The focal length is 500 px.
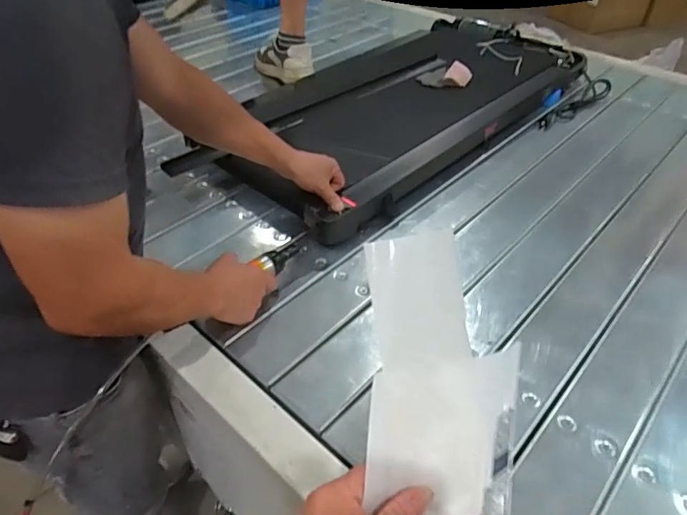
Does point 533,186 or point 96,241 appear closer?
point 96,241

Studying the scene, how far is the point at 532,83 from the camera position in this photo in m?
1.325

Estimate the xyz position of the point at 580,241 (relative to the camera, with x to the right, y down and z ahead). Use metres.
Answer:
(0.447, -0.030, 0.943)

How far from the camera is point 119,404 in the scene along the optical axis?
673mm

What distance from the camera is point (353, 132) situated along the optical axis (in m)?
1.140

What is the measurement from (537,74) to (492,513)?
4.149ft

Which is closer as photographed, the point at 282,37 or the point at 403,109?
the point at 403,109

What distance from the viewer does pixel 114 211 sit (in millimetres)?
458

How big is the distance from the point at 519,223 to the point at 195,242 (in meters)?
0.623

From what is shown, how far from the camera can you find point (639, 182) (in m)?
1.093

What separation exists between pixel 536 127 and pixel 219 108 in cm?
85.3

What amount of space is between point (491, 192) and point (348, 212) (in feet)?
1.161

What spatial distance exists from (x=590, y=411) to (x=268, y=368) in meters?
0.445

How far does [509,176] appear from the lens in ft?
3.653

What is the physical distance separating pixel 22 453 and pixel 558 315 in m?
0.786

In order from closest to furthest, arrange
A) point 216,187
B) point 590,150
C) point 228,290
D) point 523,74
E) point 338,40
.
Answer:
1. point 228,290
2. point 216,187
3. point 590,150
4. point 523,74
5. point 338,40

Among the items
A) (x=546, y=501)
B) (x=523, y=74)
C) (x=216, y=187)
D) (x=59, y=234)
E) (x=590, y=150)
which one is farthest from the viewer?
(x=523, y=74)

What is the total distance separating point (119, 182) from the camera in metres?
0.437

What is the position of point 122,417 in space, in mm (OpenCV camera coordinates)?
(-303, 219, 684)

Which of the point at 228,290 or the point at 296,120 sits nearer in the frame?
the point at 228,290

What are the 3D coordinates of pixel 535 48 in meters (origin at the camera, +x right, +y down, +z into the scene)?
(0.570, -0.619, 1.480)

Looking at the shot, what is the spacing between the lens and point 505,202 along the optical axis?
103.5cm

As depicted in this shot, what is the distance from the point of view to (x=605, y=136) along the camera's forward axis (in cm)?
124.7
